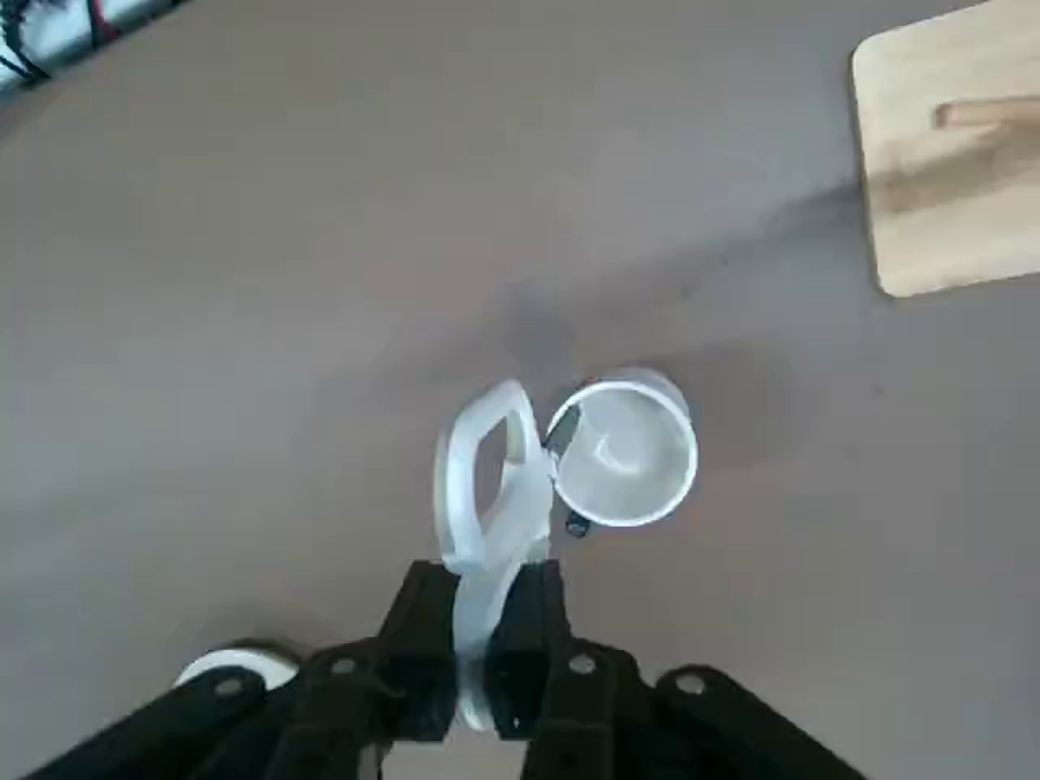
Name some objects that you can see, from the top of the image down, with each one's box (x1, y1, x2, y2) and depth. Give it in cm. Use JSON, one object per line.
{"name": "wooden board", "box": [853, 0, 1040, 297], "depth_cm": 38.6}
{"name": "wooden stick", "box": [933, 96, 1040, 128], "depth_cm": 24.9}
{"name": "white round object", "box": [549, 367, 699, 526], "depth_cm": 46.9}
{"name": "white round object", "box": [174, 648, 299, 691], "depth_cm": 59.1}

